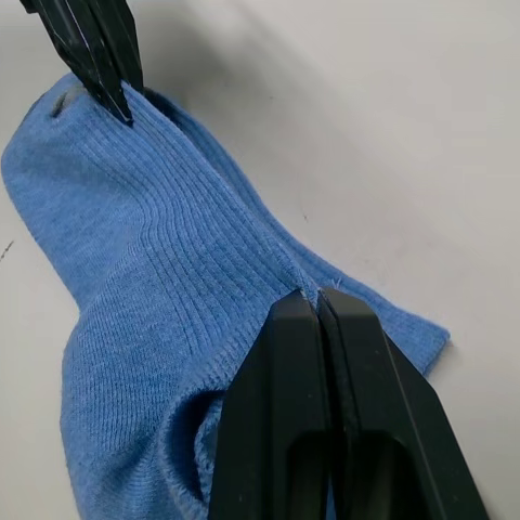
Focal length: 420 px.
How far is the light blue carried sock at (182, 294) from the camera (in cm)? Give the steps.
True size ≈ 10.1 cm
Edges: (62, 438), (260, 201)
Size in the image = √((260 - 62)² + (438 - 201)²) = 309 px
Distance from the camera = focal length · true size / size in the image = 420 · 10.1 / 309 = 13.7 cm
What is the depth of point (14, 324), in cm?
16.0
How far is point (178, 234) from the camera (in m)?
0.139
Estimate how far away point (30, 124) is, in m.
0.186
